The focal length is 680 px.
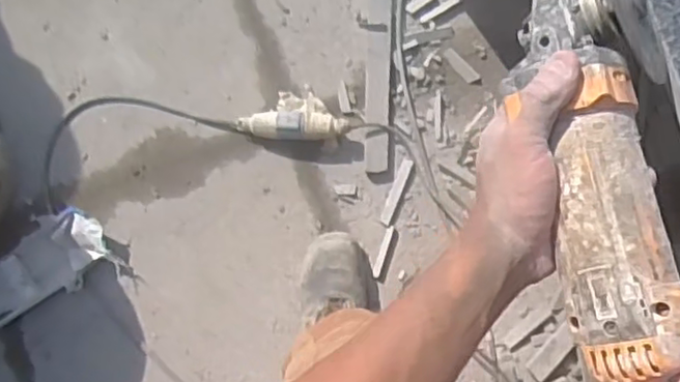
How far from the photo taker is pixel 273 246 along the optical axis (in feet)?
3.89

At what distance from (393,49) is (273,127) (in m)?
0.25

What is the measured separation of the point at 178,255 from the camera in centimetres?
117.2

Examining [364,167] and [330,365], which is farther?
[364,167]

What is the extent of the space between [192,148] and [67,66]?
24.8 cm

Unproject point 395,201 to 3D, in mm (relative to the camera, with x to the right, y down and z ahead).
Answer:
(95, 18, 1172)

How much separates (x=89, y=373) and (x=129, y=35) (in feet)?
1.90

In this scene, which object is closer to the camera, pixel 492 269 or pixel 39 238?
pixel 492 269

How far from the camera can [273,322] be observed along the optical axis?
1200mm

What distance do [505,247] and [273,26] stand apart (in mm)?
872

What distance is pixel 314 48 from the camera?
117.7 centimetres

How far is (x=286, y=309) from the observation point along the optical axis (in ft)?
3.94

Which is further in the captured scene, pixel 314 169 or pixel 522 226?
pixel 314 169

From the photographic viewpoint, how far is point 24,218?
3.684 feet

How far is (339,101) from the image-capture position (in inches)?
46.28

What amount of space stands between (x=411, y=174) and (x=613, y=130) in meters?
0.79

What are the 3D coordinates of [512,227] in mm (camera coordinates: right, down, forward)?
(99, 21, 389)

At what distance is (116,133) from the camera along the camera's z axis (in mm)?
1153

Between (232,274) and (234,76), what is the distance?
1.134 feet

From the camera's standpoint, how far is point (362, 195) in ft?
3.87

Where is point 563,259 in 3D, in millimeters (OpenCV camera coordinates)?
(130, 40, 397)
